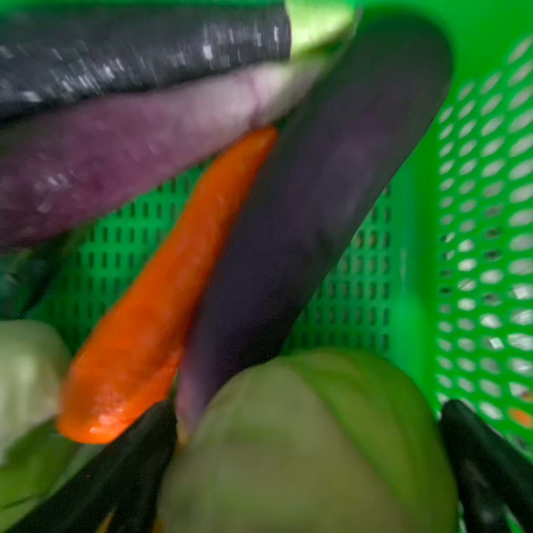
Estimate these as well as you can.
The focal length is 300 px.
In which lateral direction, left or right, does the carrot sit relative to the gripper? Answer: Left.
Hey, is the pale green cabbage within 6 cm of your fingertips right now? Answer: Yes.
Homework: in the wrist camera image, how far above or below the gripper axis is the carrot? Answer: 1.9 cm up.
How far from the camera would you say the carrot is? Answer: 11.6 cm.
